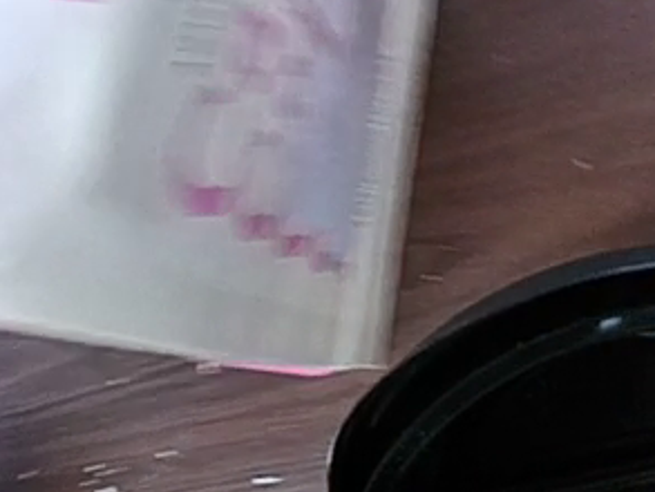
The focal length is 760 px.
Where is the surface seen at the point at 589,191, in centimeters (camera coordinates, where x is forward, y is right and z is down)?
(34.8, 12.5, -2.4)

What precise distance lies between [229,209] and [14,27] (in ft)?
0.25

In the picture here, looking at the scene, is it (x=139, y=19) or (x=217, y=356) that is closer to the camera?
(x=139, y=19)

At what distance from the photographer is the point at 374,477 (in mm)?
93

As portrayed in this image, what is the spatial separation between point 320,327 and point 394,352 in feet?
0.31

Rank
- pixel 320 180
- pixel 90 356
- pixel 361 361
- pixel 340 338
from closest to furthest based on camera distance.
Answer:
pixel 320 180 → pixel 340 338 → pixel 361 361 → pixel 90 356

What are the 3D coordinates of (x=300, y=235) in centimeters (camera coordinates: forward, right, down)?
(24.9, -0.9, -0.3)

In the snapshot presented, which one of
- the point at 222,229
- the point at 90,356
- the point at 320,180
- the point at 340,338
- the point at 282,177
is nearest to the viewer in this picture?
the point at 222,229

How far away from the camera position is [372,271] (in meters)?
0.34

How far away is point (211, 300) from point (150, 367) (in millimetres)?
238

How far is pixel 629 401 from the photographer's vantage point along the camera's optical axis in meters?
0.10

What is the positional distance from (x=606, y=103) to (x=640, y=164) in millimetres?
35

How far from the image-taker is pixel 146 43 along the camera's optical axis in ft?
0.47

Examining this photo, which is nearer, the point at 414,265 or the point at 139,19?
the point at 139,19

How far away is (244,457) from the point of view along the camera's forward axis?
15.32 inches

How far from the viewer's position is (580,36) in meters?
0.36

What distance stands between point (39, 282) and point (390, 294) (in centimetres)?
25.1

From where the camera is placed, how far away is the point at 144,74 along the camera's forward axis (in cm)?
14.6

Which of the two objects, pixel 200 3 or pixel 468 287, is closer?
pixel 200 3

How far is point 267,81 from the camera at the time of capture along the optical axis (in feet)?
0.67

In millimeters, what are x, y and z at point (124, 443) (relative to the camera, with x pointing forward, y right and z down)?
(417, -115, 115)

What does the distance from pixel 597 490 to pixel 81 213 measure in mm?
100

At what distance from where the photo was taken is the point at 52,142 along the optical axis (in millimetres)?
129
